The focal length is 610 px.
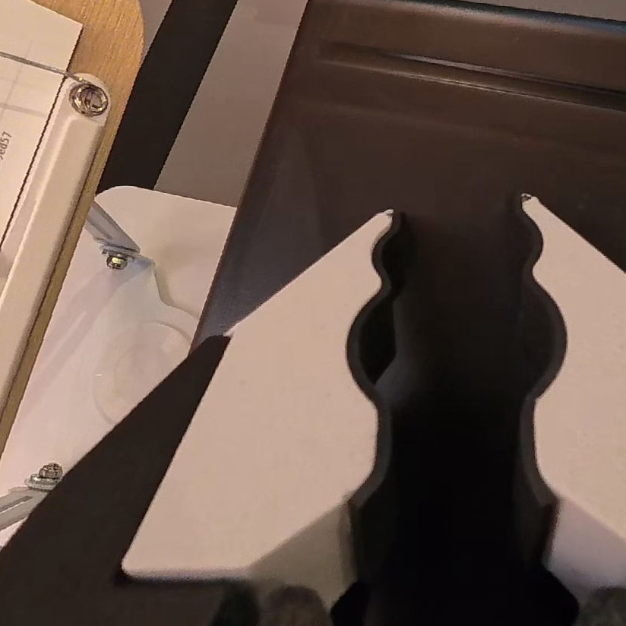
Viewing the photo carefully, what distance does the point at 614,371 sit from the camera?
8.0 cm

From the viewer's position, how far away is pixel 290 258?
0.534 ft

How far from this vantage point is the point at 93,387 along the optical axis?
415mm

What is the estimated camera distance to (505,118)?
14.9cm

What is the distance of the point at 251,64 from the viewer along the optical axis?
43.3cm

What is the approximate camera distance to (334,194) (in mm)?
161
